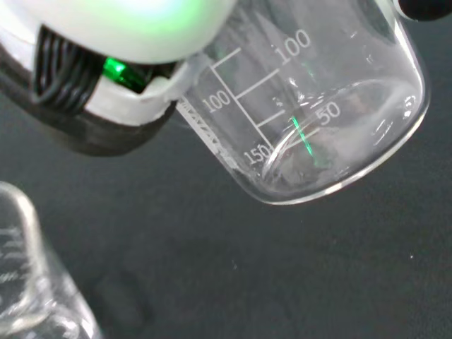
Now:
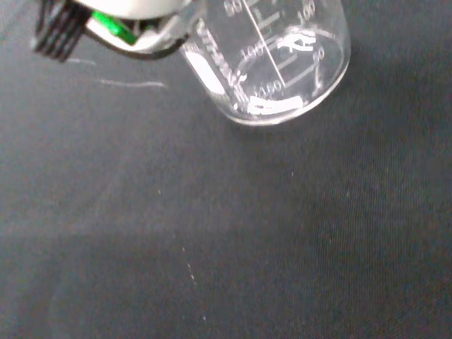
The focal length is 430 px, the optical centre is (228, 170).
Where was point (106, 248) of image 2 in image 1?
[164, 231]
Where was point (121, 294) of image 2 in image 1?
[178, 263]
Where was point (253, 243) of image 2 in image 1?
[276, 251]
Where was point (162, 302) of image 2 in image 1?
[211, 274]
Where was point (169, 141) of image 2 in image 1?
[212, 170]
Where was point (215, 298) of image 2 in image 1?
[249, 278]
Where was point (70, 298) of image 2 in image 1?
[134, 259]
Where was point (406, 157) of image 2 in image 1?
[370, 225]
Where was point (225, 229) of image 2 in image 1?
[257, 239]
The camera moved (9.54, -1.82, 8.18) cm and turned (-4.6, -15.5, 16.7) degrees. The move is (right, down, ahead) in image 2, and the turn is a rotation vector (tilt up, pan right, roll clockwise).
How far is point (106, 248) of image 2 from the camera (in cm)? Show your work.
Same point in image 1: (164, 231)
Lens distortion: small
Without the rotation = (164, 231) rotated by (4.6, 15.5, -16.7) degrees = (295, 195)
Disparity in x = 295 - 106 = 189 px
Pixels from centre = 295 - 228 = 67 px
Depth = (focal length * move right - pixels from centre * move ahead) / disparity = (430 * 9.54 - 67 * 8.18) / 189 = (4102.2 - 548.06) / 189 = 3554.14 / 189 = 18.8 cm
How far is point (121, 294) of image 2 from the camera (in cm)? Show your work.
Same point in image 1: (178, 263)
Lens distortion: small
Without the rotation = (178, 263) rotated by (4.6, 15.5, -16.7) degrees = (317, 222)
Disparity in x = 317 - 121 = 196 px
Pixels from centre = 317 - 228 = 89 px
Depth = (focal length * move right - pixels from centre * move ahead) / disparity = (430 * 9.54 - 89 * 8.18) / 196 = (4102.2 - 728.02) / 196 = 3374.18 / 196 = 17.2 cm
